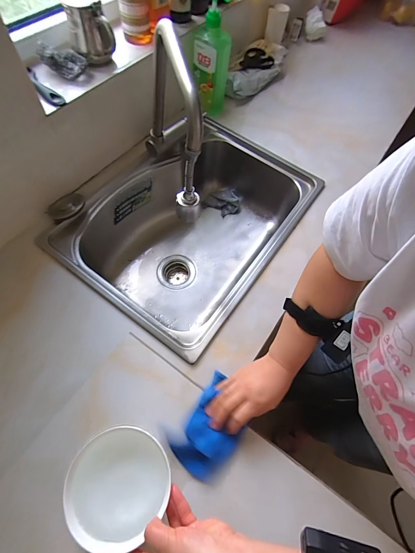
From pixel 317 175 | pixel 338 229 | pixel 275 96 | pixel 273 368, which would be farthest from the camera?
pixel 275 96

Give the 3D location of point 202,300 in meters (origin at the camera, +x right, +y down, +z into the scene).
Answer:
(-0.013, 0.068, 0.782)

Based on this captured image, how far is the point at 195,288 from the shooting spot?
801 millimetres

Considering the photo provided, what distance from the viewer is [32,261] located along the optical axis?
57.9 cm

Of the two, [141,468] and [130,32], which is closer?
[141,468]

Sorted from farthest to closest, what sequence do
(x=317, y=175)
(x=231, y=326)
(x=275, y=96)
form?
(x=275, y=96) → (x=317, y=175) → (x=231, y=326)

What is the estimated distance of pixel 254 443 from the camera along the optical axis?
0.45 metres

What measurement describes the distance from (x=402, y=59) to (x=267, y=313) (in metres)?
1.26

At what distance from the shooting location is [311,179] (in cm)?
73.5

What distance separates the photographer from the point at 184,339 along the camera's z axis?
0.54 m

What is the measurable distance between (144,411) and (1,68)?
23.82 inches

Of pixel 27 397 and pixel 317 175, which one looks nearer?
pixel 27 397

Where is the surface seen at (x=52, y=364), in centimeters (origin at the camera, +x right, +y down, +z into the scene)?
(-27.9, 16.0, 49.9)

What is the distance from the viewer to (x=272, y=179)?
0.80 meters

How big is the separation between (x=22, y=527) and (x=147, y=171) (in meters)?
0.72

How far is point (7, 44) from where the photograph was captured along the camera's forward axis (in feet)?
1.39

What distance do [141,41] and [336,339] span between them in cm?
75.9

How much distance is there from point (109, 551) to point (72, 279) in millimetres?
427

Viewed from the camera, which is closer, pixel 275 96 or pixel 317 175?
pixel 317 175

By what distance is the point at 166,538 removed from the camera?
0.982 ft

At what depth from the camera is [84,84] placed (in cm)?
56.3

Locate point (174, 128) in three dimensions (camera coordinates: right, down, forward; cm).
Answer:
(-8.2, -37.1, 69.4)

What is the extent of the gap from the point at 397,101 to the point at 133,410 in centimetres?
136.6
